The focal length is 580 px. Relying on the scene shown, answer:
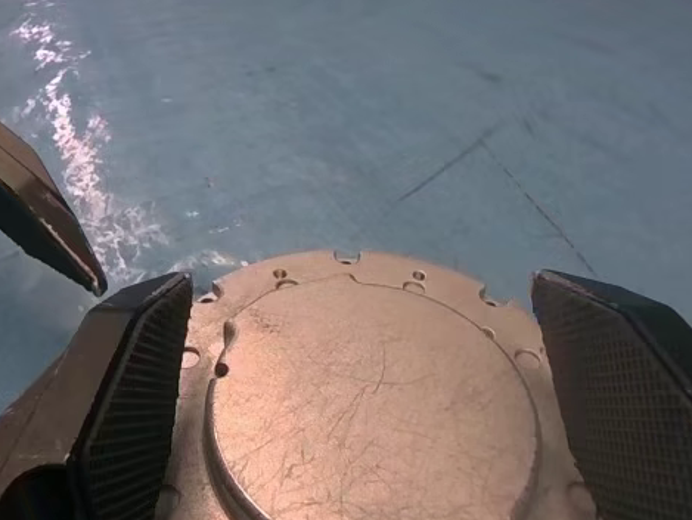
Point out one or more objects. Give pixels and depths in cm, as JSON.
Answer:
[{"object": "lid", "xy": [368, 423], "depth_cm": 9.1}]

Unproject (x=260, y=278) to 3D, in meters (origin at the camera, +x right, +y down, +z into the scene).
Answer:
(-0.018, 0.004, 0.121)

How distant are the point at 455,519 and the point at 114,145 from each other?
0.656 feet

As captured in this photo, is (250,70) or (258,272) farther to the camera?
(250,70)

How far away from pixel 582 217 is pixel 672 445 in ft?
0.455

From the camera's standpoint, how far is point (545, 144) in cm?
22.8

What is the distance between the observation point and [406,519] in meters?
0.080

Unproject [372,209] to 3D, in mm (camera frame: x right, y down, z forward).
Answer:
(9, -18, 202)

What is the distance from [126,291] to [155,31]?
0.821 feet

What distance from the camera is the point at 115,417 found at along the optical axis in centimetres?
6.8

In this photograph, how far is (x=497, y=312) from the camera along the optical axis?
121 millimetres

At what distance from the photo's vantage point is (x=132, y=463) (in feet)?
0.240

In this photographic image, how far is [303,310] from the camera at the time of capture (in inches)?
4.29

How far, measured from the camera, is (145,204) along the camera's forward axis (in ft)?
0.665

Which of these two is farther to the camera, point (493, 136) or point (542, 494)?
point (493, 136)

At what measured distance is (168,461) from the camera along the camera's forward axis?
89 millimetres

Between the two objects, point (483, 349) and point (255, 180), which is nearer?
point (483, 349)

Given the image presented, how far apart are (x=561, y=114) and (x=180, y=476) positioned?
21.2cm
